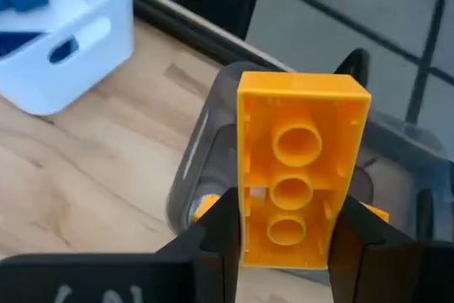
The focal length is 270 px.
How long is it, the yellow block at (302, 109)? (in centimeters) Answer in a sentence.
Answer:
Taking its longest dimension, the yellow block at (302, 109) measures about 6.4 cm.
What does the yellow block at (302, 109) measure across? (in centimeters) Answer in a sentence.
Answer:
A grasp on the yellow block at (302, 109) requires a jaw opening of about 3.2 cm.
What's the distance from my viewpoint to the yellow block at (302, 109)? (in centimeters) Answer in a sentence.
Answer:
The image puts the yellow block at (302, 109) at a depth of 7.3 cm.
